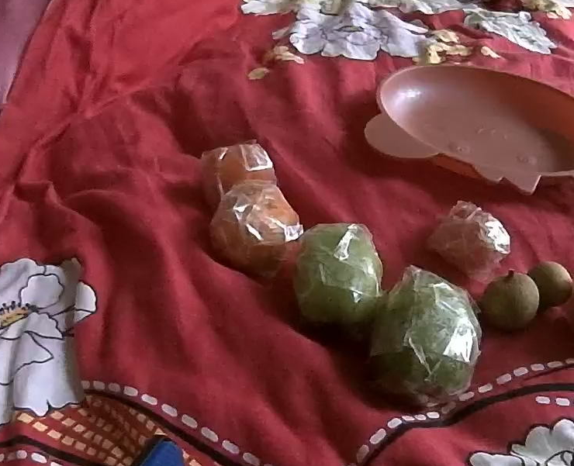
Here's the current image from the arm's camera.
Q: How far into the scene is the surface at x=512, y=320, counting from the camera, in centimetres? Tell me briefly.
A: The z-distance from the camera to the surface at x=512, y=320 is 18.8 cm.
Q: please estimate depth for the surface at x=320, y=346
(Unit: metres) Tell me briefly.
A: The depth of the surface at x=320, y=346 is 0.183 m.
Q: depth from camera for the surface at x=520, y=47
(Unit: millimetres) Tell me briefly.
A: The camera is separated from the surface at x=520, y=47 by 408 mm.
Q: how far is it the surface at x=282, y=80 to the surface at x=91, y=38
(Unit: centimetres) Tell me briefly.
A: Measured in 3D, the distance from the surface at x=282, y=80 to the surface at x=91, y=38 is 16.2 cm.
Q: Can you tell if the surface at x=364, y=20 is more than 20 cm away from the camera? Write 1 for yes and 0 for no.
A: 1
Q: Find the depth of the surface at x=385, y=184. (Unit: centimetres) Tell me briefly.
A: Looking through the camera, the surface at x=385, y=184 is about 25.7 cm away.
